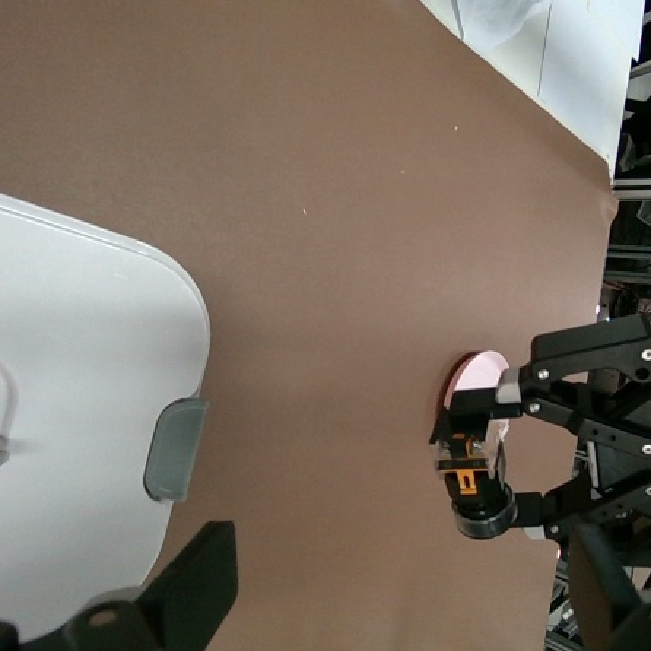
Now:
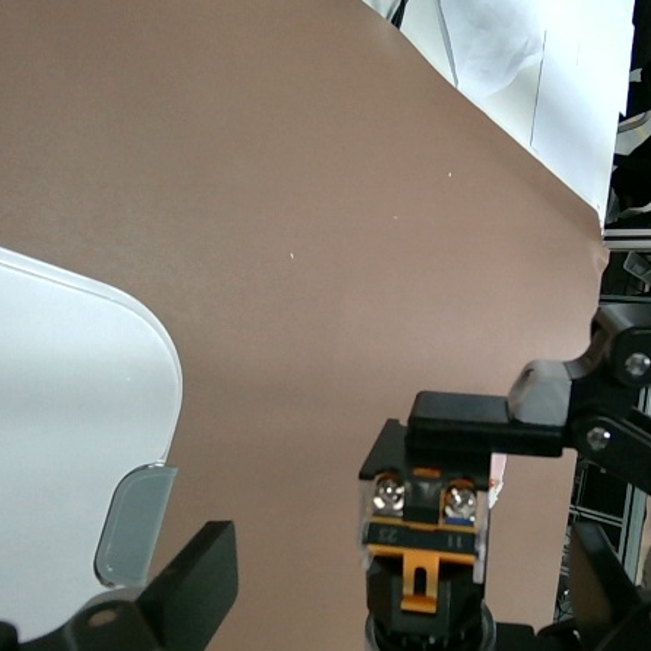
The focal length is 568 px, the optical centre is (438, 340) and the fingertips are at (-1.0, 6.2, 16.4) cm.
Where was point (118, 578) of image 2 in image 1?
[165, 493]
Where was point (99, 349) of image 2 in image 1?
[137, 298]
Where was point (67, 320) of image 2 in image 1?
[108, 272]
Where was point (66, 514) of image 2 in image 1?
[116, 442]
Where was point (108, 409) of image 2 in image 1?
[148, 350]
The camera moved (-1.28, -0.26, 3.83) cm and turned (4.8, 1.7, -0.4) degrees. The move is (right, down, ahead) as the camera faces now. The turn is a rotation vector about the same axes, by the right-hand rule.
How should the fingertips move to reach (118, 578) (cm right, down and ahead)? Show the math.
Same point in image 1: (165, 493)
Lens distortion: small
Without the rotation = (165, 493) rotated by (-4.8, -1.7, 0.4) degrees = (135, 546)
Shift in y = 546 - 578 = -32 px
Pixels from centre = 546 - 340 = 206 px
Depth = (focal length · move down - pixels from centre · move ahead) / shift = (568 · (-0.26) - 206 · 3.83) / (-32) = (-147.68 - 788.98) / (-32) = -936.66 / (-32) = 29.3 cm
Right of the camera ≈ -16.7 cm
Down from the camera ≈ 12.4 cm
From the fingertips = (right, down, depth) - fingertips = (-16.7, 12.4, 29.3) - (-1.0, 6.2, 16.4) = (-15.7, 6.2, 12.9) cm
Between the fingers? no
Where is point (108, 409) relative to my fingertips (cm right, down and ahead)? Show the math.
Same point in image 1: (148, 350)
Lens distortion: small
Without the rotation = (148, 350) rotated by (-4.8, -1.7, 0.4) degrees = (125, 396)
Shift in x = 125 - 108 = 17 px
Pixels from centre = 125 - 438 = -313 px
Depth = (focal length · move right - pixels from centre · move ahead) / shift = (568 · (-1.28) - (-313) · 3.83) / 17 = (-727.04 - (-1198.79)) / 17 = 471.75 / 17 = 27.8 cm
Right of the camera ≈ -16.3 cm
Down from the camera ≈ 3.4 cm
From the fingertips = (right, down, depth) - fingertips = (-16.3, 3.4, 27.8) - (-1.0, 6.2, 16.4) = (-15.3, -2.8, 11.4) cm
Between the fingers? no
